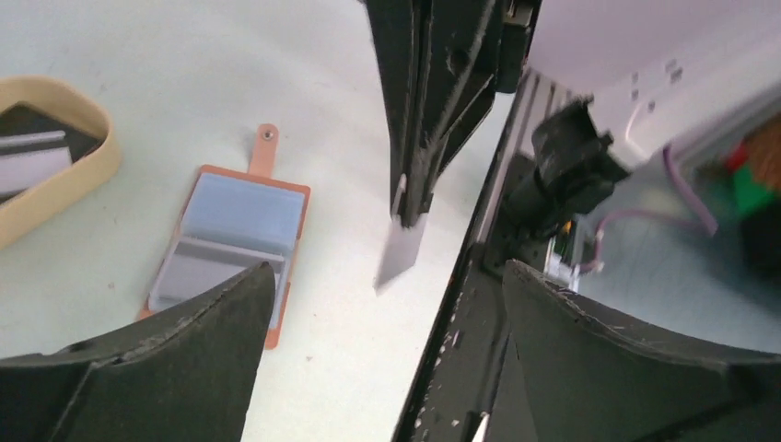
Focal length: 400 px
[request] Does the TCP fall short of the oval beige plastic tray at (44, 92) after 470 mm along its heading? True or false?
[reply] False.
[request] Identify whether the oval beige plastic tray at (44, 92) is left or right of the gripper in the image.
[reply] Left.
